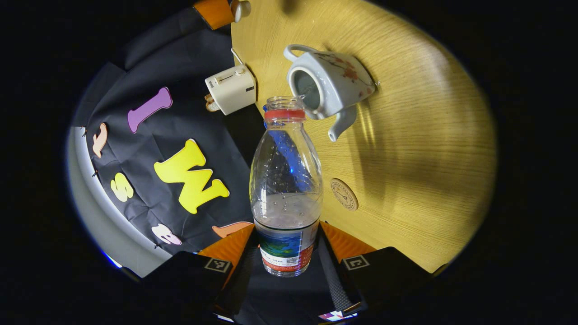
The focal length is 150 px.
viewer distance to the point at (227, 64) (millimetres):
457
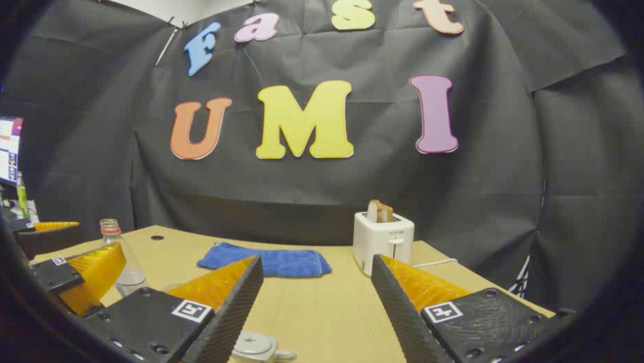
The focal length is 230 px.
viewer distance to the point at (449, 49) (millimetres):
589
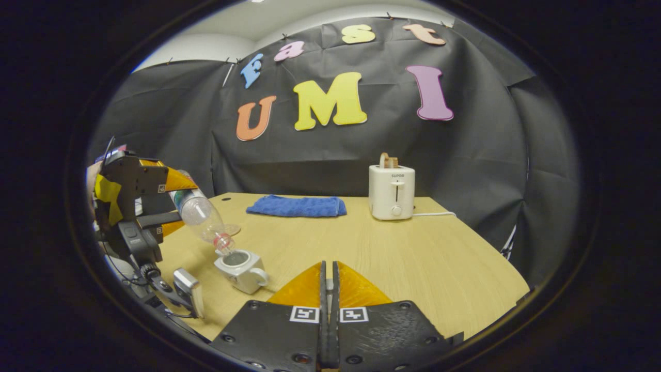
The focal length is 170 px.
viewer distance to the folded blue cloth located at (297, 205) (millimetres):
565
